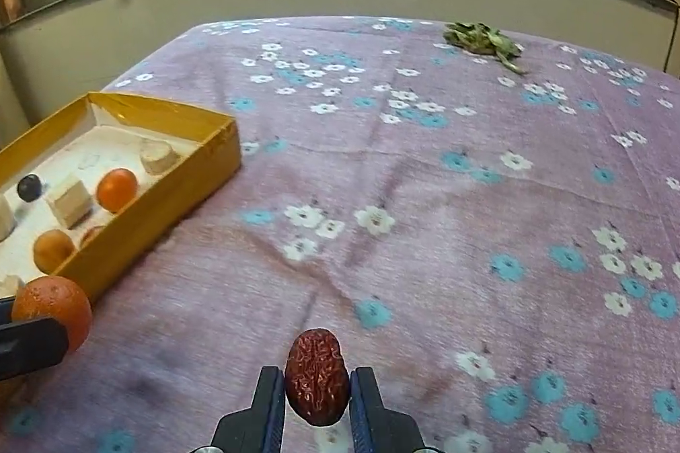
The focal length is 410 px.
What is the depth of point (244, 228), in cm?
25.9
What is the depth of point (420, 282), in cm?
22.7
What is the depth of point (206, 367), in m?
0.20
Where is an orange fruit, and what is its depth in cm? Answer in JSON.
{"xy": [59, 298], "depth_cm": 14.2}
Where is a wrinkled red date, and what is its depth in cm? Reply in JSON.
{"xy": [317, 377], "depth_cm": 11.5}
